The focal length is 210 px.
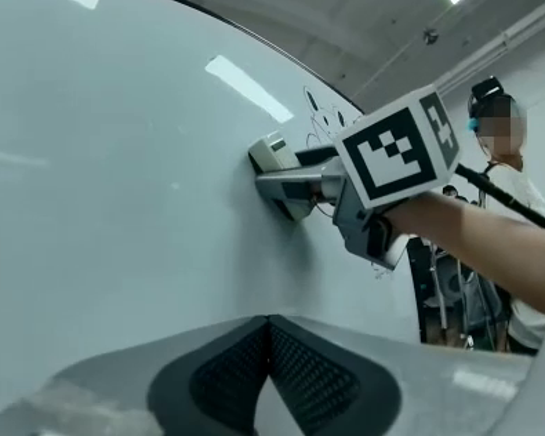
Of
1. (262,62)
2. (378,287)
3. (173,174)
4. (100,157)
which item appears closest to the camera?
(100,157)

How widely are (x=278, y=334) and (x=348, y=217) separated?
0.13 meters

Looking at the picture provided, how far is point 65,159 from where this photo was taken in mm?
120

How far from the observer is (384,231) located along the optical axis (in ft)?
0.65

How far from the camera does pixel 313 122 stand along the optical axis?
406mm

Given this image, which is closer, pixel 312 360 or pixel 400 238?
pixel 312 360

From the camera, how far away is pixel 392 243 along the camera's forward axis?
0.21 metres

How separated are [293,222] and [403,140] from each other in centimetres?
17.5

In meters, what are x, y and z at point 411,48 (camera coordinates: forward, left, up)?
(1.747, -1.654, 1.921)

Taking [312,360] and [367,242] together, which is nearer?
[312,360]

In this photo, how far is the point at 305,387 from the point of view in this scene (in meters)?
0.07

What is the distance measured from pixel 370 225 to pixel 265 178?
12.3 centimetres

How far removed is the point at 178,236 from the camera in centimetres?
17.3

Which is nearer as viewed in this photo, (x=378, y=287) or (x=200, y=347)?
(x=200, y=347)

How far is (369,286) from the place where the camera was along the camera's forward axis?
374 millimetres

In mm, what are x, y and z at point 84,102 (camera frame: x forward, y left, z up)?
(135, 175, 107)

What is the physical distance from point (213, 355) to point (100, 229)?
13.5 cm

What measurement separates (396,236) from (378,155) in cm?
11.4

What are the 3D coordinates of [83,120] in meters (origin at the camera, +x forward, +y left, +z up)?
(0.133, 0.169, 0.086)

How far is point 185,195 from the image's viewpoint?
0.19 metres

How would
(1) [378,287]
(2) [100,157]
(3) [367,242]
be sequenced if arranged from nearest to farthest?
1. (2) [100,157]
2. (3) [367,242]
3. (1) [378,287]

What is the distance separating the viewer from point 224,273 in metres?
0.19

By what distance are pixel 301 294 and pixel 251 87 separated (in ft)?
1.05
